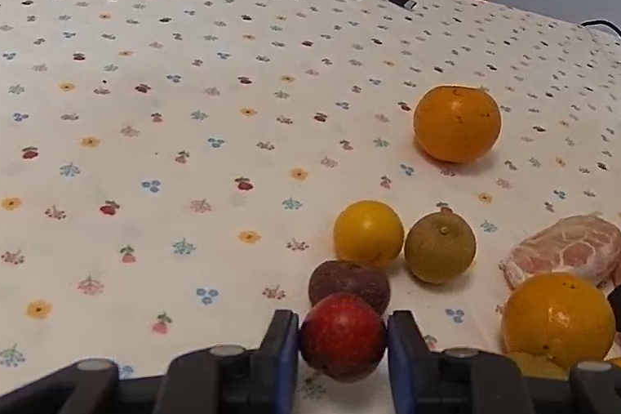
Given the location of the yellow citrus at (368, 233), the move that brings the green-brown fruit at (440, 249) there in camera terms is 2.6cm left, 0.6cm up and 0.3cm back.
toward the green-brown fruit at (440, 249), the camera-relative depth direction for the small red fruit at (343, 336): farther
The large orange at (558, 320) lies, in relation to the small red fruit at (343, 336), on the right side of it in the image.
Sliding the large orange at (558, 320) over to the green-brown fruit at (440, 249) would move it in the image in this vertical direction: up.
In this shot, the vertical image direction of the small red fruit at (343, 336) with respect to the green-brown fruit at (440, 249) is down.
